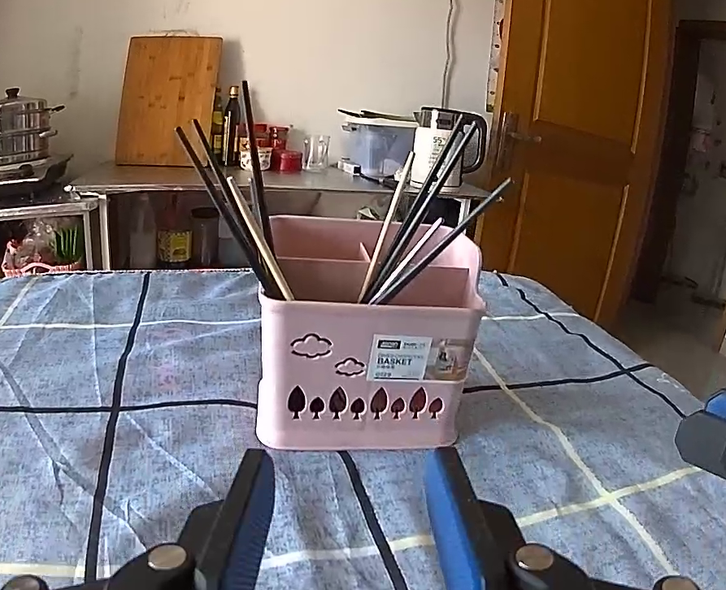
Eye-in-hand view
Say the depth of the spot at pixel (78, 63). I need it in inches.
52.1
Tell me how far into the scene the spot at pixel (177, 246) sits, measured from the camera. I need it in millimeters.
1514
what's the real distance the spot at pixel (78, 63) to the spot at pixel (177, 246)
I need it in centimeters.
72.8
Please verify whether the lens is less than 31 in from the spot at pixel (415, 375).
Yes.
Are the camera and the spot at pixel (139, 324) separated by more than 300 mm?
Yes.
